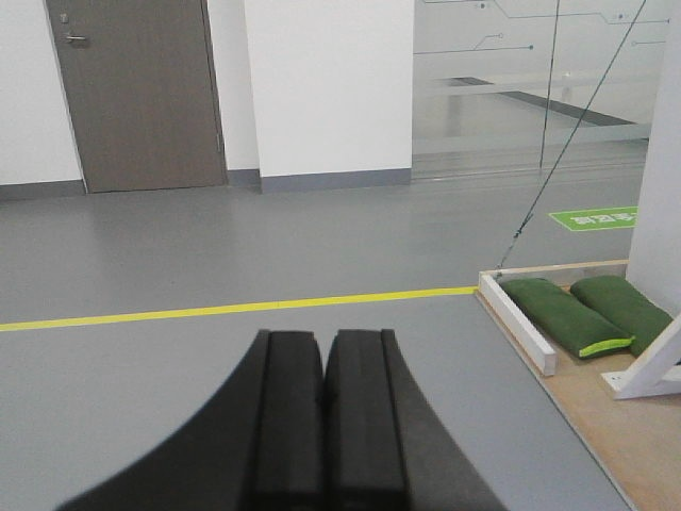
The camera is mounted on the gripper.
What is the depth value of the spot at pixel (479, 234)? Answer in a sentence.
The camera sees the spot at pixel (479, 234) at a depth of 251.7 centimetres.
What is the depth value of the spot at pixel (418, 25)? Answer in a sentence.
The camera sees the spot at pixel (418, 25) at a depth of 311.2 centimetres.
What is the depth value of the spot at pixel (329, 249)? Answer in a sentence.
The camera sees the spot at pixel (329, 249) at a depth of 243.5 centimetres.
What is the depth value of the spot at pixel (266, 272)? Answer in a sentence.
The camera sees the spot at pixel (266, 272) at a depth of 224.6 centimetres.
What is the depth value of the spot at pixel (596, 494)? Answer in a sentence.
The camera sees the spot at pixel (596, 494) at a depth of 114.5 centimetres.
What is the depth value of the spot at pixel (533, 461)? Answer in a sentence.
The camera sees the spot at pixel (533, 461) at a depth of 123.7 centimetres.
